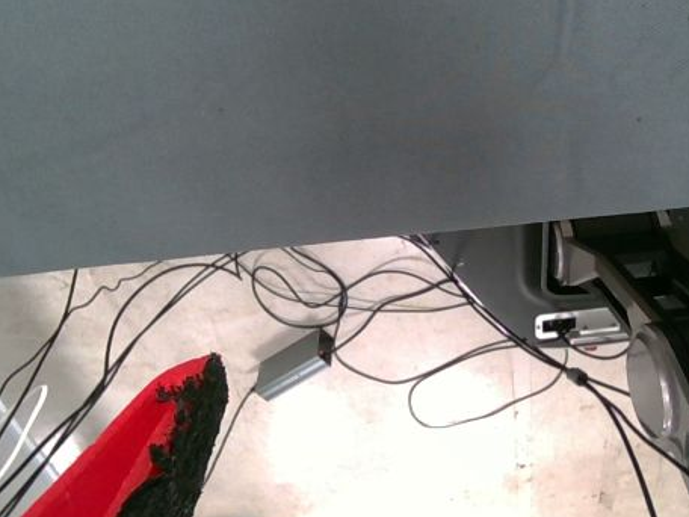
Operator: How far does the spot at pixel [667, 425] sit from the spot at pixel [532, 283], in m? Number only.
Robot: 0.46
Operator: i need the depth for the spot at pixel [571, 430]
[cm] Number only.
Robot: 166
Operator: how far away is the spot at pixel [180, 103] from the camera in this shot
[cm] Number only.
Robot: 22
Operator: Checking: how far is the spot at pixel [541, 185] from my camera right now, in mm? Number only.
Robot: 235
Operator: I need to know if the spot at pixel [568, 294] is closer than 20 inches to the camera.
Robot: nope
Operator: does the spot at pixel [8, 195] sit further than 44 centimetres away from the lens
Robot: nope
